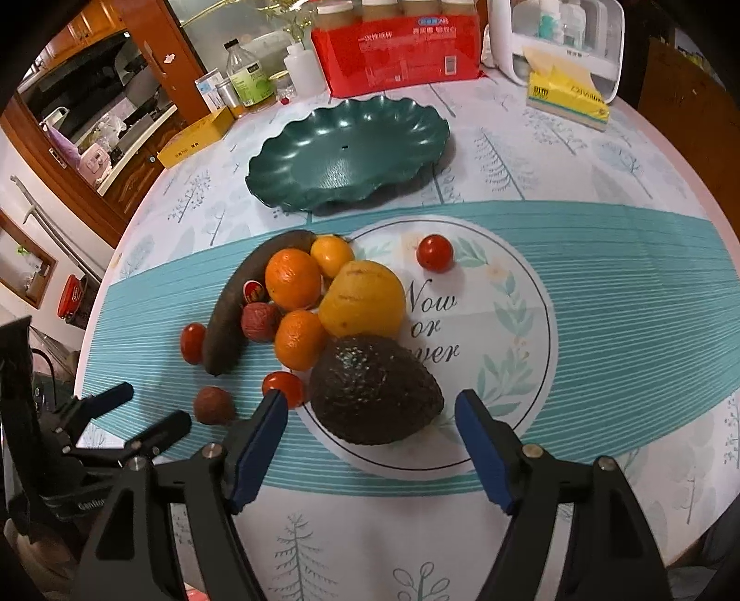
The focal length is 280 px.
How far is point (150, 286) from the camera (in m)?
0.29
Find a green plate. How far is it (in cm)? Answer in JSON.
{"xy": [350, 149], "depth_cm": 29.3}
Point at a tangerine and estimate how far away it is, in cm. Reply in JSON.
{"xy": [291, 274], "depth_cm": 18.8}
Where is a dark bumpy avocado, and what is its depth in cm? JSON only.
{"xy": [371, 393], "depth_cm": 12.9}
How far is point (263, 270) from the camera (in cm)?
20.9
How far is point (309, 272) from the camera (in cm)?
19.2
